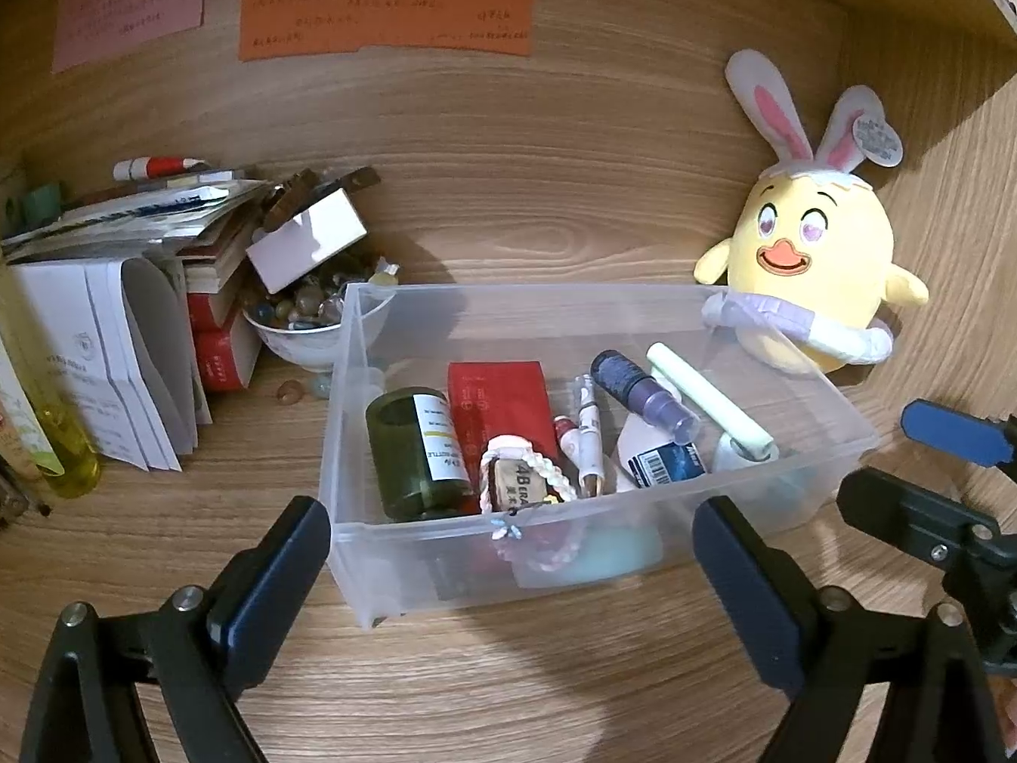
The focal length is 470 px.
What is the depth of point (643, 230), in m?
0.386
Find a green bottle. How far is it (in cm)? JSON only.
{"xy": [415, 453], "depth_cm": 19.2}
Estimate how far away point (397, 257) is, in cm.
35.0
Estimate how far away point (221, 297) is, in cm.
23.7
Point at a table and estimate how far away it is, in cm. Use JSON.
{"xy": [512, 715], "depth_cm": 14.6}
